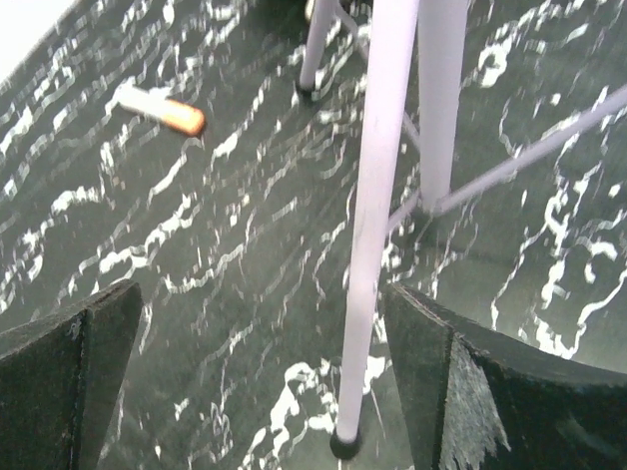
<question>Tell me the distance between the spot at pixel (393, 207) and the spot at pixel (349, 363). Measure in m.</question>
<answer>0.166 m</answer>
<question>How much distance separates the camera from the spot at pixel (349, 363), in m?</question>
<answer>0.226 m</answer>
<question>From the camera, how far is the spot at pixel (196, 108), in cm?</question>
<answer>45.4 cm</answer>
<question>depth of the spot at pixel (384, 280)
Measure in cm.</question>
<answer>33.6 cm</answer>
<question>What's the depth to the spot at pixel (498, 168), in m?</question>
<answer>0.349 m</answer>
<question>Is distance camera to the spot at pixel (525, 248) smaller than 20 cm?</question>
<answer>nope</answer>
